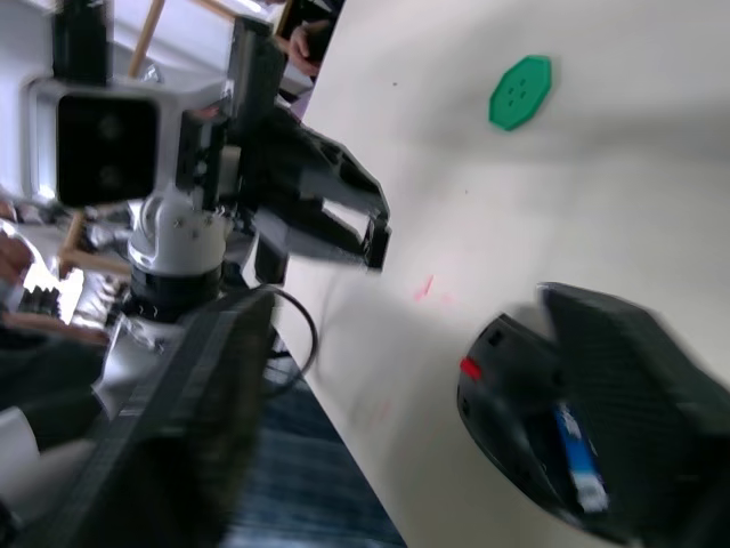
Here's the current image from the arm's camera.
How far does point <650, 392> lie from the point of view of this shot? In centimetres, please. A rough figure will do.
About 6 centimetres
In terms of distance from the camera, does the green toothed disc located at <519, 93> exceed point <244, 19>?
Yes
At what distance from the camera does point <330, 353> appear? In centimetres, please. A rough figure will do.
About 39 centimetres
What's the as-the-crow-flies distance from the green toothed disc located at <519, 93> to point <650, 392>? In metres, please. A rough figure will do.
About 0.25 metres
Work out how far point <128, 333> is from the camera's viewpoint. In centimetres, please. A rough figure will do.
About 31 centimetres
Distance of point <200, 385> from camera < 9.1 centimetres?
Yes
